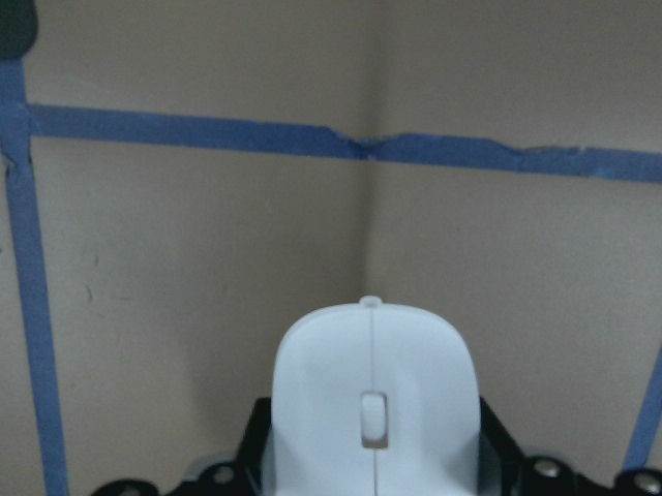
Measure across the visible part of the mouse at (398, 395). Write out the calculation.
Physical span ≈ 5.4 cm
Endpoints: (272, 395), (478, 395)
Span in the image = 478 − 272 = 206 px
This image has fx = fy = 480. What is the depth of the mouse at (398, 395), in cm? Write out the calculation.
Distance = focal length × physical span / span in the image = 480 × 5.4 / 206 = 12.6 cm
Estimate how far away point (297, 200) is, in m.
0.163
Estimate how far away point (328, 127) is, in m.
0.156
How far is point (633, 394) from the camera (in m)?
0.188
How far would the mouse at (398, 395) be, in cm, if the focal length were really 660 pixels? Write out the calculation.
Distance = focal length × physical span / span in the image = 660 × 5.4 / 206 = 17.3 cm
